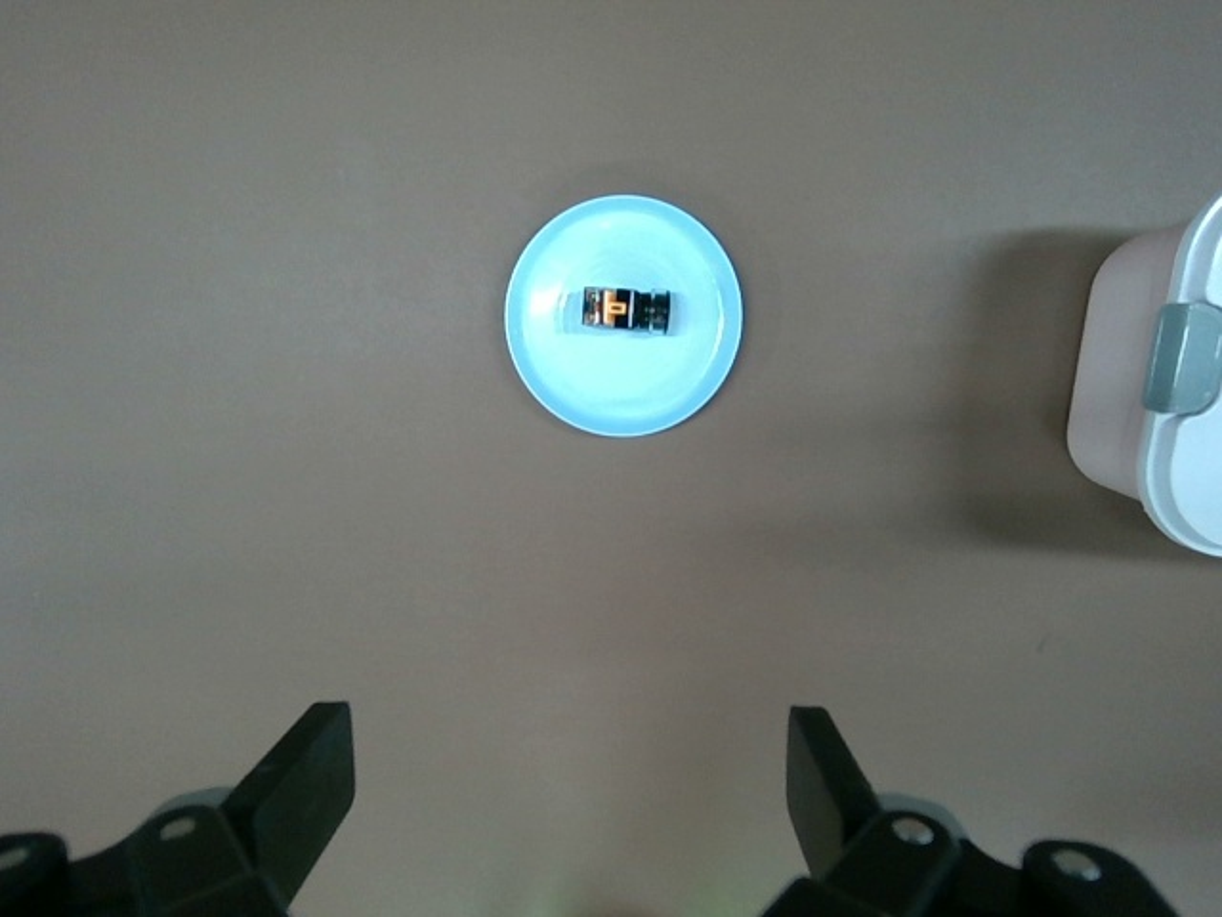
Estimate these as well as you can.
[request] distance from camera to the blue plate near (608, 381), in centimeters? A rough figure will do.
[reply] 60 cm
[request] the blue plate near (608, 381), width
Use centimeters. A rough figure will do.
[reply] 18 cm
